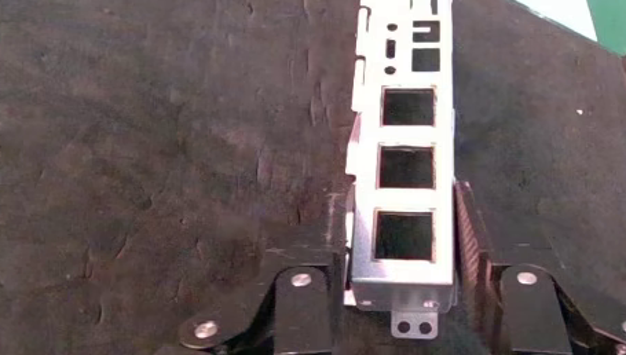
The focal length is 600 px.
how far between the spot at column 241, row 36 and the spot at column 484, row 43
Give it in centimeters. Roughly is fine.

It comes to 12 centimeters.

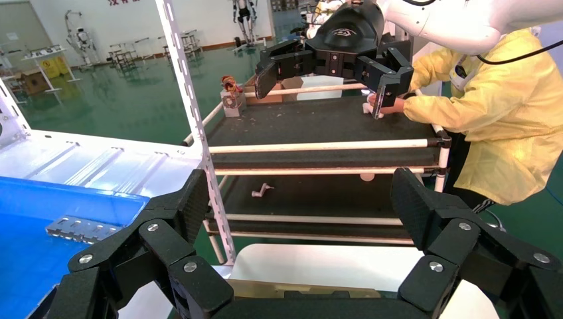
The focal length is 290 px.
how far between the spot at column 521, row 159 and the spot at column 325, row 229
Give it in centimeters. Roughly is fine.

It comes to 101 centimeters.

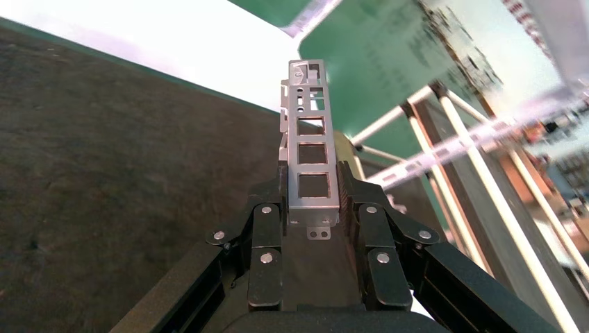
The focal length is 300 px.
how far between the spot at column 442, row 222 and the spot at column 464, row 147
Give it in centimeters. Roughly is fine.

It comes to 123 centimeters.

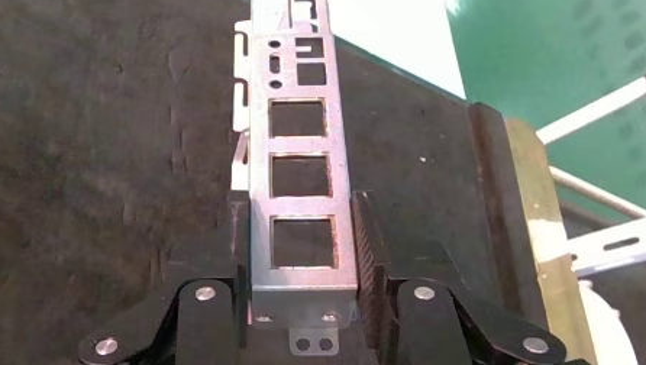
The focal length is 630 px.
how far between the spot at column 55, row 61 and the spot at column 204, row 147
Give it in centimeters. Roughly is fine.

It comes to 6 centimeters.

